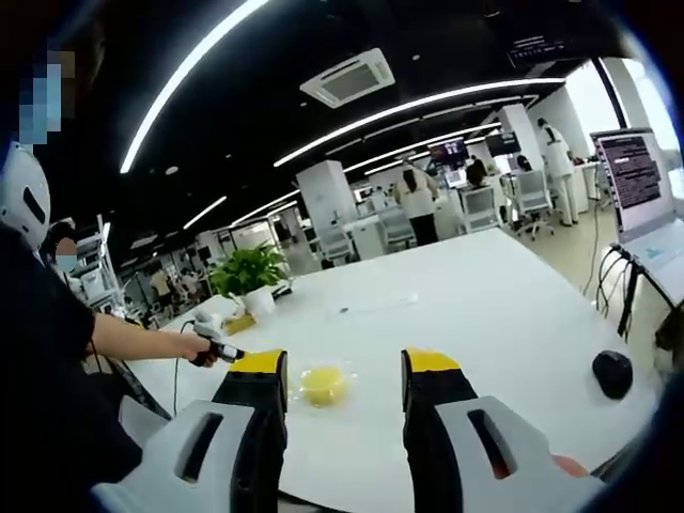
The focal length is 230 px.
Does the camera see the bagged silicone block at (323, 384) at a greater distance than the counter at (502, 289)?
No.
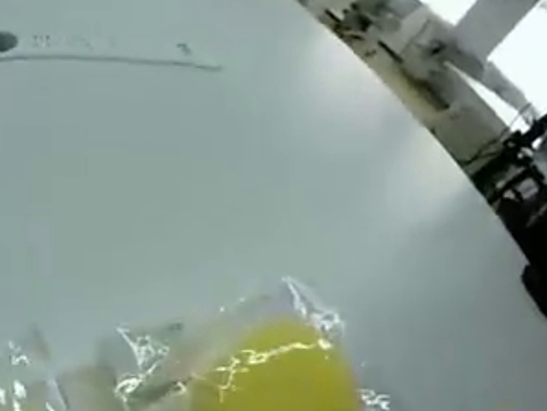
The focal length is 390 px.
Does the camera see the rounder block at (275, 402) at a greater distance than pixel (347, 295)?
No.
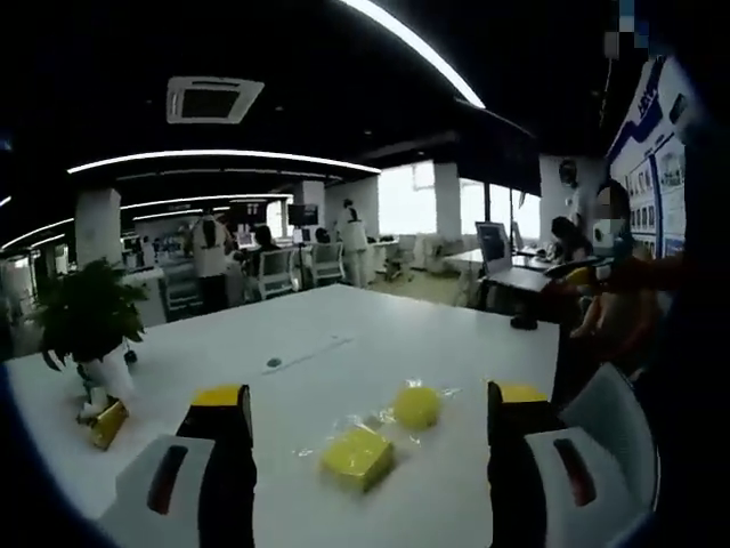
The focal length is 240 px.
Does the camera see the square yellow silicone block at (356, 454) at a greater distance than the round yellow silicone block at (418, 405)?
No.
